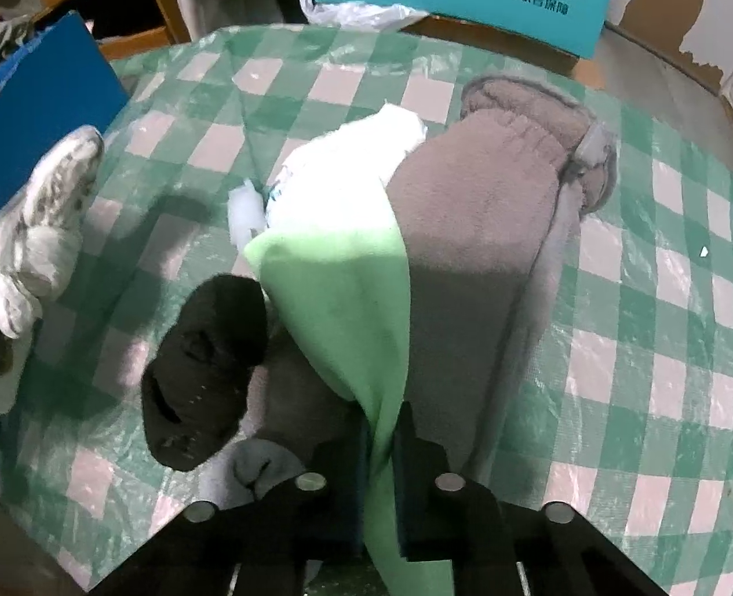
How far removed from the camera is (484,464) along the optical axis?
0.402ft

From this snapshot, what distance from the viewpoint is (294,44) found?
210 mm

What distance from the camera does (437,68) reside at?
199 millimetres

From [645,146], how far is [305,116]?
233mm

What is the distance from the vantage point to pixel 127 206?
175 mm

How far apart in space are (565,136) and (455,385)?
0.379 ft

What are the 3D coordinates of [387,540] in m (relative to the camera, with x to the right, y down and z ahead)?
(0.007, 0.079, 0.098)

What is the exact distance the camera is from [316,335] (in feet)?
0.359

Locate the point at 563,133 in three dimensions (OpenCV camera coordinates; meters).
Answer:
(0.084, -0.073, 0.125)

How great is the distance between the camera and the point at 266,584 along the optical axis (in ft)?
0.144

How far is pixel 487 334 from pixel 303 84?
194mm

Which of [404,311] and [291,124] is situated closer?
[404,311]

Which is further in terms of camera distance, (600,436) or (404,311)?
(600,436)

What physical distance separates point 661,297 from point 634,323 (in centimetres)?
3.1

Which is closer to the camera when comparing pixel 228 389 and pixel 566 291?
pixel 228 389

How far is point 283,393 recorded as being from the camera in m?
0.126

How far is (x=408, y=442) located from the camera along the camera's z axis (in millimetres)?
91
